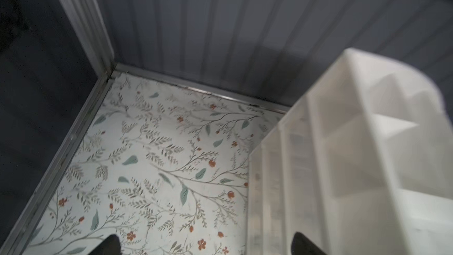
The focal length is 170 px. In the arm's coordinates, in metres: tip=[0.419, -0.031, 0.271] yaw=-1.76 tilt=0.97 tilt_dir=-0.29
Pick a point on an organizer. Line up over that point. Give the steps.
Organizer: at (327, 167)
Spot straight below the gripper: (182, 243)
Offset right in the picture ≈ 0.134 m
Offset up in the picture ≈ 0.063 m
Picture right, in the arm's axes = (cos(yaw), sin(yaw)) = (cos(-1.76), sin(-1.76)) = (-0.188, -0.982)
Picture up, in the arm's axes = (-sin(yaw), cos(yaw)) = (0.982, -0.188)
Move = offset right · picture right + offset up · picture up = 0.134 · (-0.188, -0.982) + 0.063 · (0.982, -0.188) = (0.037, -0.143) m
Goal = tip + move = (0.419, -0.031) + (0.037, -0.143) = (0.456, -0.174) m
Length of the move = √(0.037² + (-0.143)²) = 0.148 m
Lined up before moving (within 0.02 m)? 0.148 ≥ 0.02, so no
